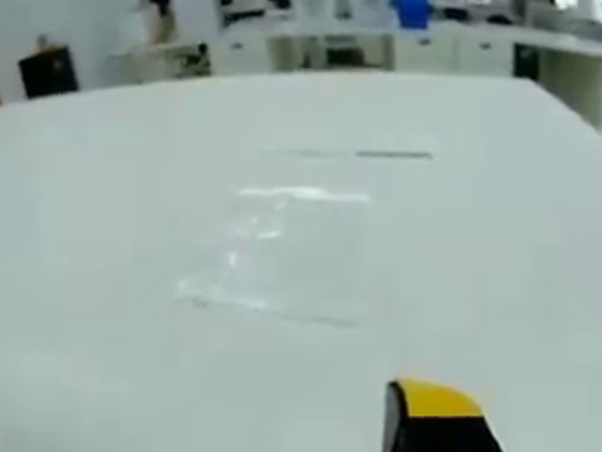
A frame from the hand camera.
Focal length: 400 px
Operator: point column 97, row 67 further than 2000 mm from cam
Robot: Yep
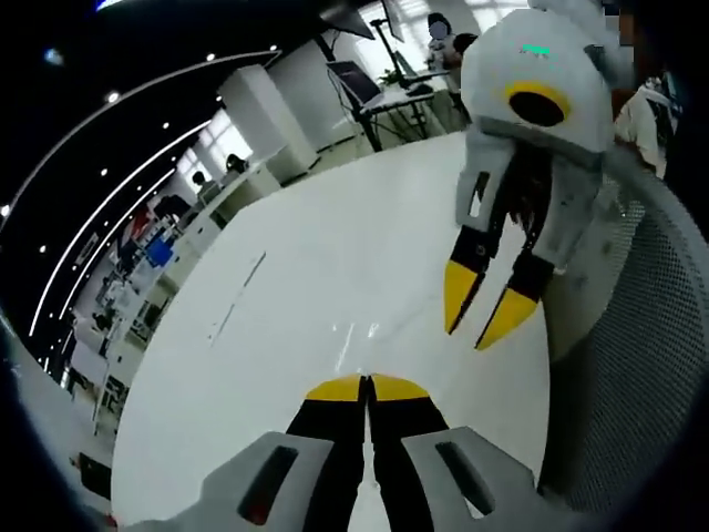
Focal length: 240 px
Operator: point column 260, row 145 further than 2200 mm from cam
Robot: Yep
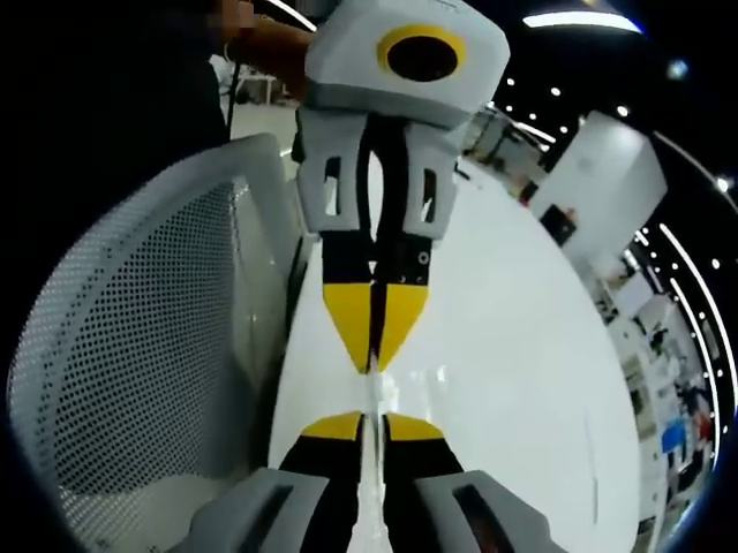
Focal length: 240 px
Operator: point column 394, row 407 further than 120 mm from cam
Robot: Yep
